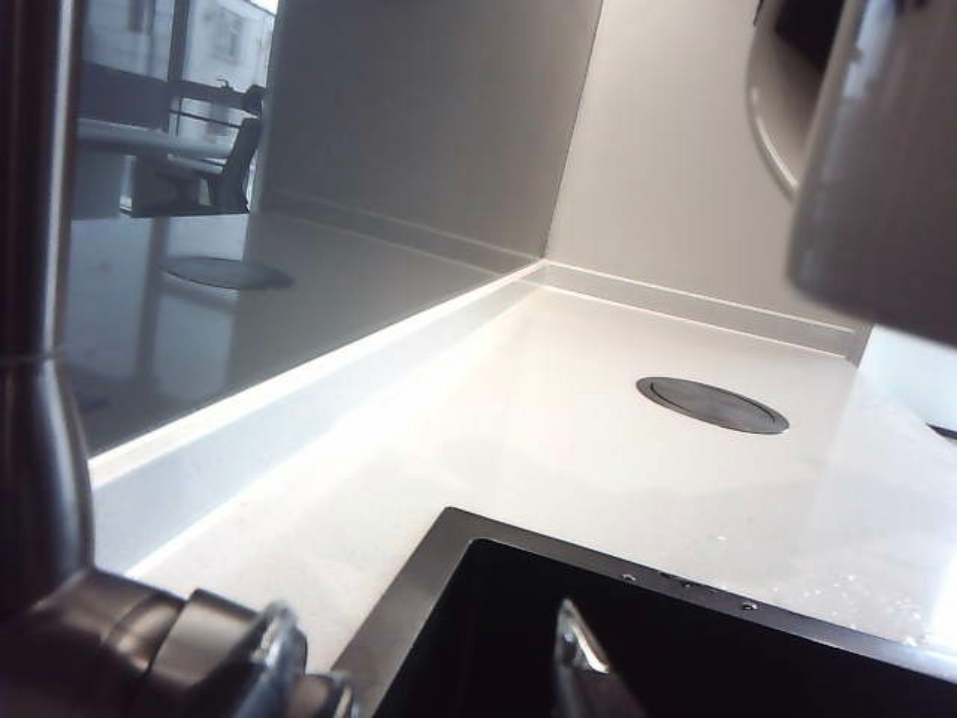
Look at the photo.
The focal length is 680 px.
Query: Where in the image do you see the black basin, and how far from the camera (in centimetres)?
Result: (702, 658), 36.4 cm
